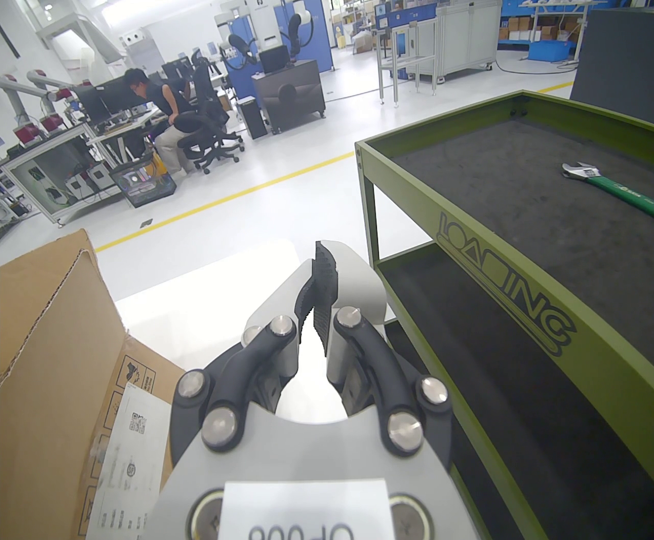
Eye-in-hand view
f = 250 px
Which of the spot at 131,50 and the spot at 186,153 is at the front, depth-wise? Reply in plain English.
The spot at 186,153, it seems.

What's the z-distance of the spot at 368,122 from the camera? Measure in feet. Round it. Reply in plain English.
Somewhere near 8ft.

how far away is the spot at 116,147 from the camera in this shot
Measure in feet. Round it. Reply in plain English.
8ft, roughly.

